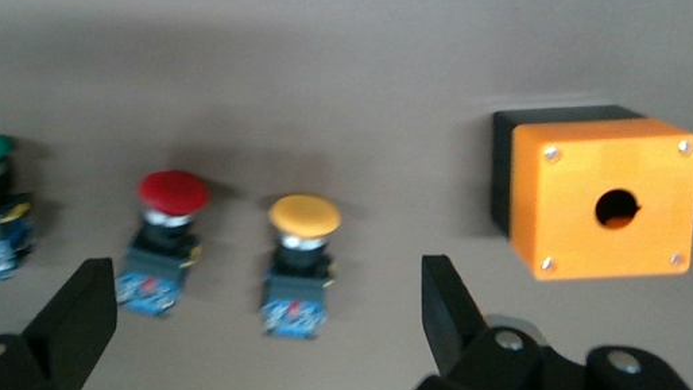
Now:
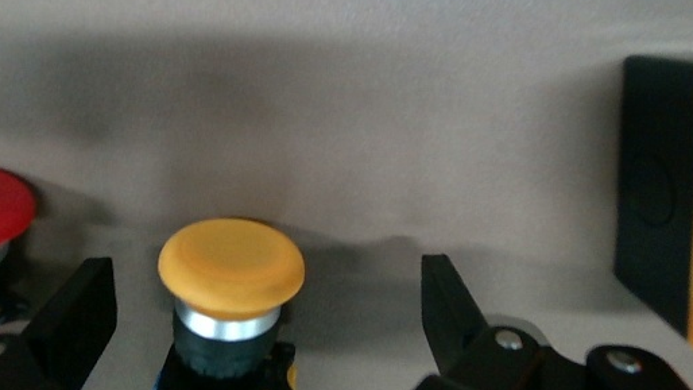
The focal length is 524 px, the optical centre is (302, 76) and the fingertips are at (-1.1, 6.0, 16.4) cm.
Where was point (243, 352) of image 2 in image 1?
[310, 256]
